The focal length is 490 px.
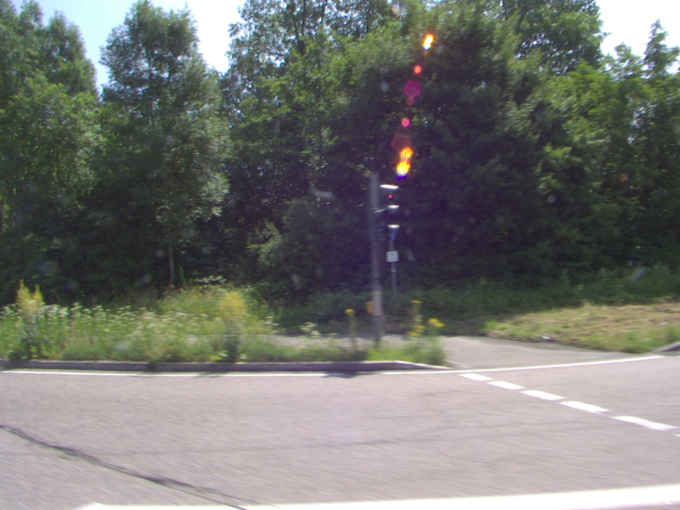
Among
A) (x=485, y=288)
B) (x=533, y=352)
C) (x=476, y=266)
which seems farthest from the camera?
(x=476, y=266)

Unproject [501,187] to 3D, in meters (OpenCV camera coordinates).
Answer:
(5.30, -2.12, 15.83)

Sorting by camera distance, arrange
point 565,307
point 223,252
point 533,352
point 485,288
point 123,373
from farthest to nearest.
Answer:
point 223,252 > point 485,288 > point 565,307 > point 533,352 > point 123,373

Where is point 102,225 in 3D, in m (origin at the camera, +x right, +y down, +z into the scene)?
(-8.50, -1.00, 18.20)

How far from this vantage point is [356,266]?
17.2m

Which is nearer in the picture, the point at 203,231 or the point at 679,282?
the point at 679,282

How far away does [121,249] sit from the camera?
61.3ft

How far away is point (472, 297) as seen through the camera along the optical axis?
14.8 m

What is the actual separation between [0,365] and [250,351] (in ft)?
14.6

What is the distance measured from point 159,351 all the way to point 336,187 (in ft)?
39.6

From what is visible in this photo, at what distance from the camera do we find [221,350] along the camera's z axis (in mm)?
8780

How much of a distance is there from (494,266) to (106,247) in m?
14.1

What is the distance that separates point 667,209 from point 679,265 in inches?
186

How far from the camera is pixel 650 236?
841 inches

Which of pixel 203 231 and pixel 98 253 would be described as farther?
pixel 203 231

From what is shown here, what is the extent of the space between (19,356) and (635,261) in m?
21.3

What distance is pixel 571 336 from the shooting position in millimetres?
10554

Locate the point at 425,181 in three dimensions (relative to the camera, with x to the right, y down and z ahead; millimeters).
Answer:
(2979, -2452, 16793)

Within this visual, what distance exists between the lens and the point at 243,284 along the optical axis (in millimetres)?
19957

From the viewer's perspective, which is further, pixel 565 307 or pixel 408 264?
pixel 408 264

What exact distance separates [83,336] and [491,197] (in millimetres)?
12727

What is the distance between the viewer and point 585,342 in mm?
10072

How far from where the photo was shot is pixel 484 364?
852 cm
